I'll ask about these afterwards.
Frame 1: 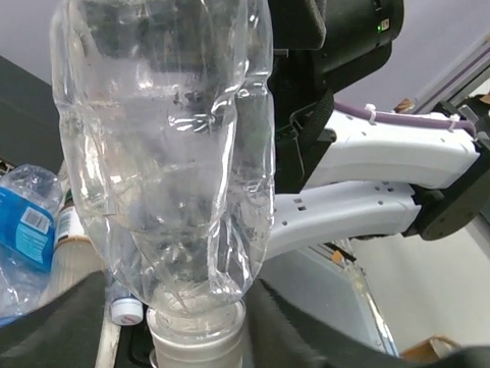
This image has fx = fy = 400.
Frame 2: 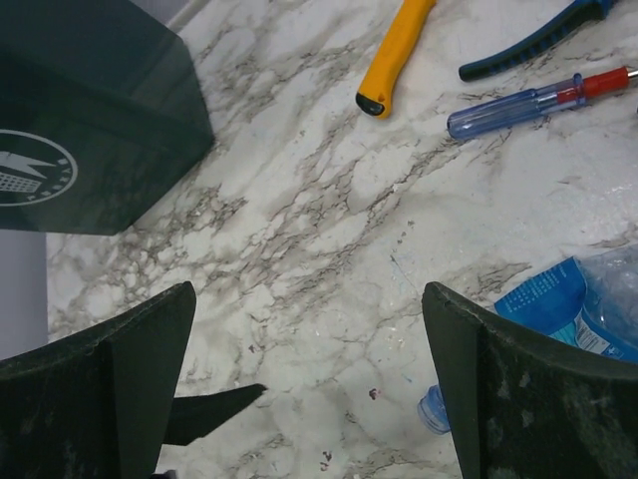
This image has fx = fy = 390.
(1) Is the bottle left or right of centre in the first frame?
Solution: Left
